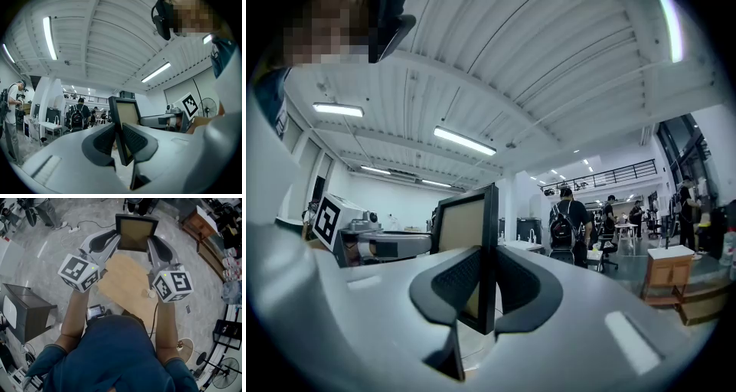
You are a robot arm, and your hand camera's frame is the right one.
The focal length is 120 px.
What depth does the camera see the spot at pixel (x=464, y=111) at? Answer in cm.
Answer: 160.8cm
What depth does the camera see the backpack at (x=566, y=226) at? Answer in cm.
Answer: 117.1cm
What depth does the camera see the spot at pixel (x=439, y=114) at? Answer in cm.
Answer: 164.4cm
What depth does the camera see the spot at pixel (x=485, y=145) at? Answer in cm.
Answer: 205.0cm
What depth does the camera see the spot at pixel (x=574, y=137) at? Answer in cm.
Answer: 184.5cm
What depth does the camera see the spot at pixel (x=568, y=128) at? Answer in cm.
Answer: 173.0cm
